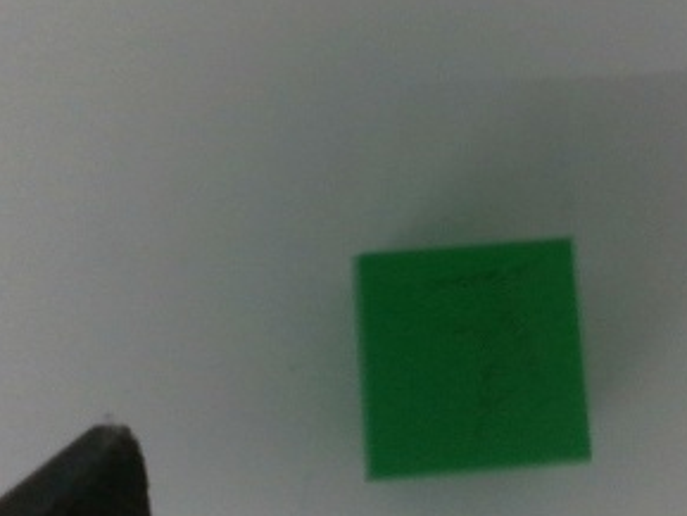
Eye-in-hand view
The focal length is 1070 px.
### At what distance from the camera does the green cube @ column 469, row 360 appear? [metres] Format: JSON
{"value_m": 0.234}

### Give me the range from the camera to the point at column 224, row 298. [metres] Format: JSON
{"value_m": 0.295}

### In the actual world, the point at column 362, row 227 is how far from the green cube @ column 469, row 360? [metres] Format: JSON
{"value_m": 0.072}

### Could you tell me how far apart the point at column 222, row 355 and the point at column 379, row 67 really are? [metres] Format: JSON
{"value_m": 0.091}

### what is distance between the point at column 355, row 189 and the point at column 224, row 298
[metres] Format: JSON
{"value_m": 0.046}

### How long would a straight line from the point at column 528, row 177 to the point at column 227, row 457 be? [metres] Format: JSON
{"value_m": 0.111}

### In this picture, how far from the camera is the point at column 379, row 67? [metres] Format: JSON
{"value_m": 0.301}

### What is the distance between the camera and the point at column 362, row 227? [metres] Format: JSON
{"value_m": 0.296}

